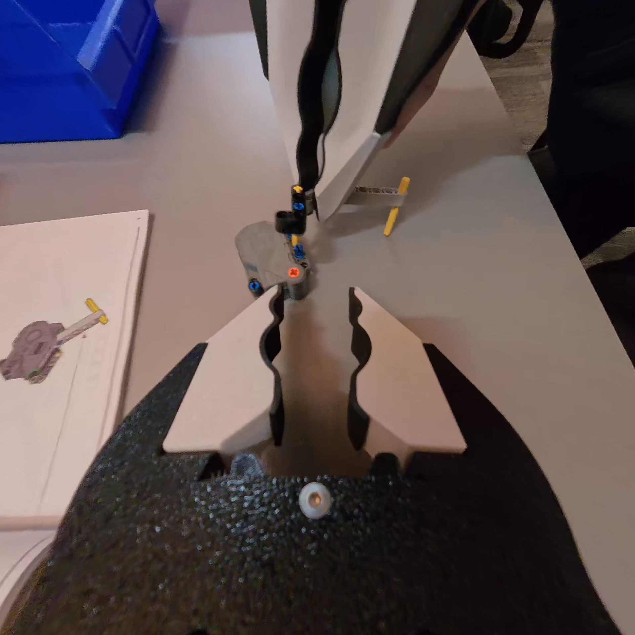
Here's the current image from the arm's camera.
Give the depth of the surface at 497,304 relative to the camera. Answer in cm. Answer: The depth is 16.8 centimeters.
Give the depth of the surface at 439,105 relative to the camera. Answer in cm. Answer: The depth is 23.5 centimeters.
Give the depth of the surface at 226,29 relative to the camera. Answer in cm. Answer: The depth is 29.0 centimeters.
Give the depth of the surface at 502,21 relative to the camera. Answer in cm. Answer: The depth is 73.4 centimeters.
